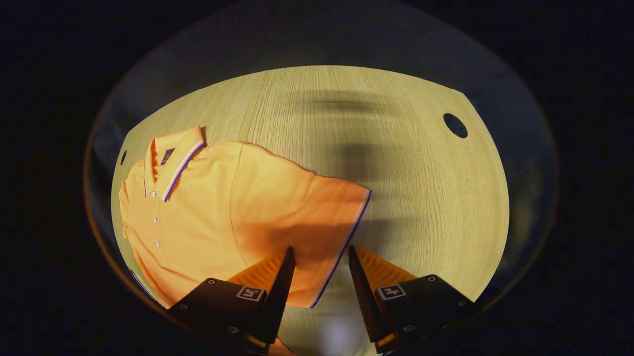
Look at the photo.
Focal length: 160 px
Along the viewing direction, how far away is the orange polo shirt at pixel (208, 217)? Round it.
14 cm
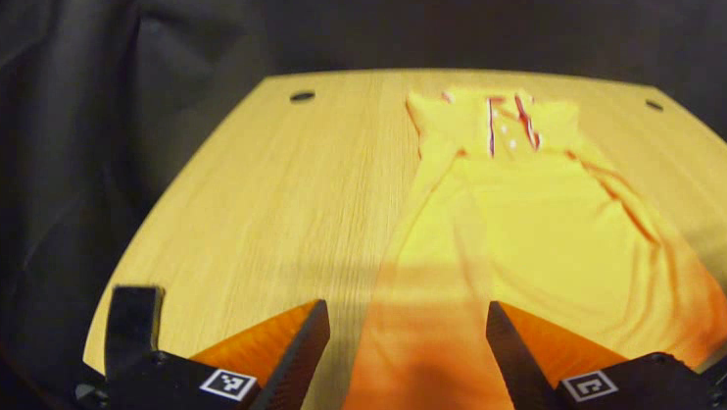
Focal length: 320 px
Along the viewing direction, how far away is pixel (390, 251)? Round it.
29 cm
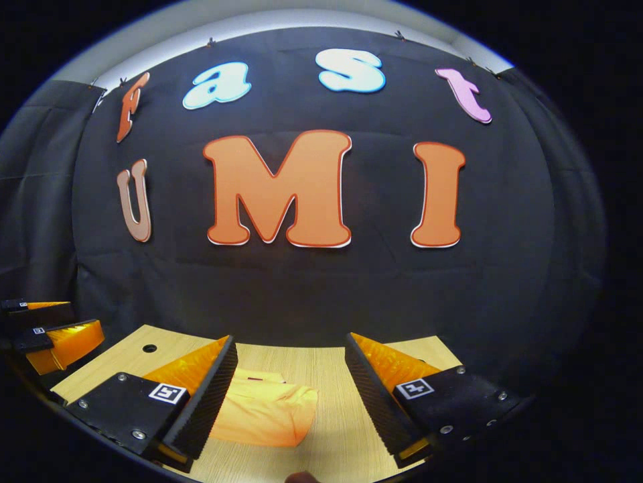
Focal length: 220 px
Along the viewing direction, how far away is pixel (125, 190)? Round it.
45 cm
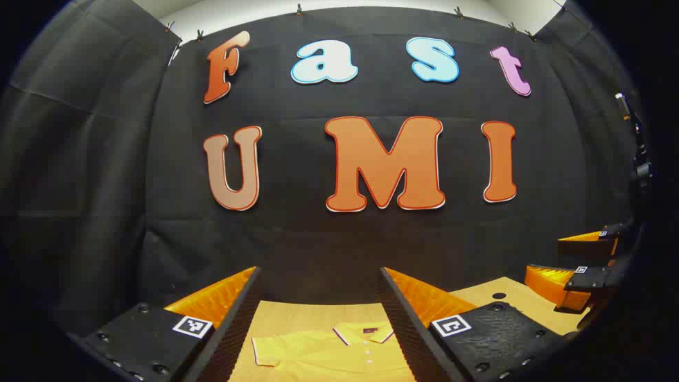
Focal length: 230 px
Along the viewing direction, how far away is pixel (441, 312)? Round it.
9 cm
